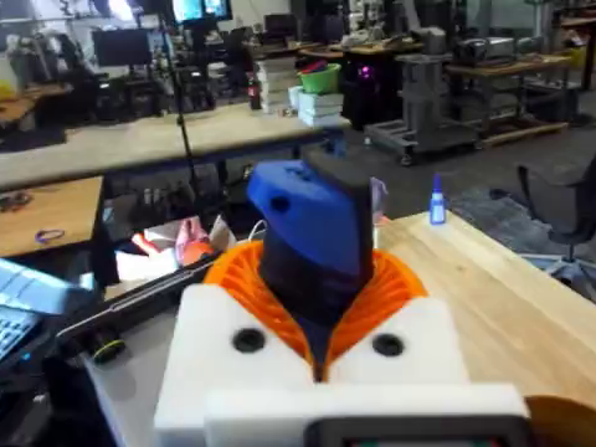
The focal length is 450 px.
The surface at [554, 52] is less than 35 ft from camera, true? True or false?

True.

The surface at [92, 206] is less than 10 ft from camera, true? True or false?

True.

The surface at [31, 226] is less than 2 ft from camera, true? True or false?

False.

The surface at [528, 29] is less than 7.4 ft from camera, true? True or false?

False.

